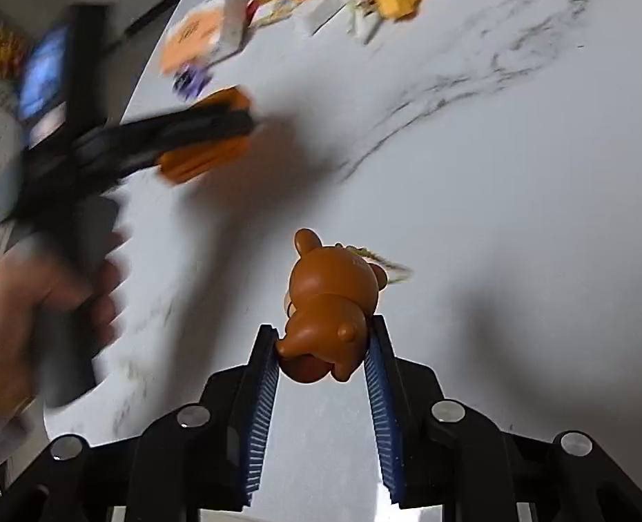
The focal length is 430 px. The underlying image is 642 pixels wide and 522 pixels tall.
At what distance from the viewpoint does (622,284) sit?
0.529ft

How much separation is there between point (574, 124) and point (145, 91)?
0.55 metres

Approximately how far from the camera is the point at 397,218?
242 millimetres

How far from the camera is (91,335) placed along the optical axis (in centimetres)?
20.6

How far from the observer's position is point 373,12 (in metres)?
0.33

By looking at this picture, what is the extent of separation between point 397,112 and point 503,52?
0.289 ft

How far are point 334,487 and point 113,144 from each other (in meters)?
0.21

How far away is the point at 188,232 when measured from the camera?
1.126 feet

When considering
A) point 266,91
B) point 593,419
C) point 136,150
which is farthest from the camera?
point 266,91

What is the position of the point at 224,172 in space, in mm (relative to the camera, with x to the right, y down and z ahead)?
(-82, -74, 349)

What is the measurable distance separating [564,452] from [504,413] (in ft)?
0.38

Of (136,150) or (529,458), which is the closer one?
(529,458)

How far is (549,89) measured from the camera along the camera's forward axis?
21.6 cm

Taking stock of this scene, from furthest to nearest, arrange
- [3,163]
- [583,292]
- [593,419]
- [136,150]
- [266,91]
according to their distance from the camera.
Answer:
1. [3,163]
2. [266,91]
3. [136,150]
4. [583,292]
5. [593,419]

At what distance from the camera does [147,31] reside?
317.1 cm

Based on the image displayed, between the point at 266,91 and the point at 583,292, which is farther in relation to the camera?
the point at 266,91

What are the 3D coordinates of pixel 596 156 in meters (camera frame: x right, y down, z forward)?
(0.148, -0.053, 0.187)

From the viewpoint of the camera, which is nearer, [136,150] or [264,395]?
[264,395]

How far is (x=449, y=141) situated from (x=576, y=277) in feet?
0.37

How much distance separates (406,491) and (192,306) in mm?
261

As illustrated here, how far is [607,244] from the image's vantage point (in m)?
0.17

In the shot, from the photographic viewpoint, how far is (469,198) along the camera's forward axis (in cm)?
22.2

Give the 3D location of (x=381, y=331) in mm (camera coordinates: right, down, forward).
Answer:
(17, 20, 121)
